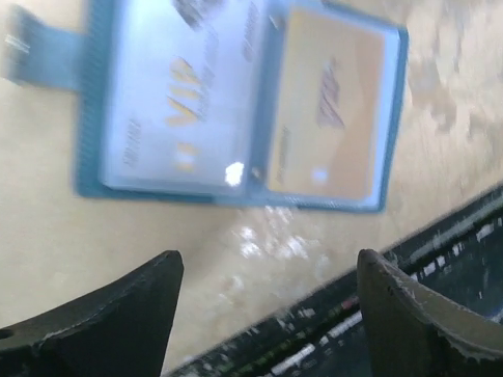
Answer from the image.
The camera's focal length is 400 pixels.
Input: If the robot clears objects from left to right in the image, which does it pick first, the tan card at (323, 150) or the pale credit card at (192, 27)?
Output: the pale credit card
Input: After rotating the frame by 180°, which direction from the pale credit card at (192, 27), right or left, would you look to find the tan card at (323, 150)?
Output: left
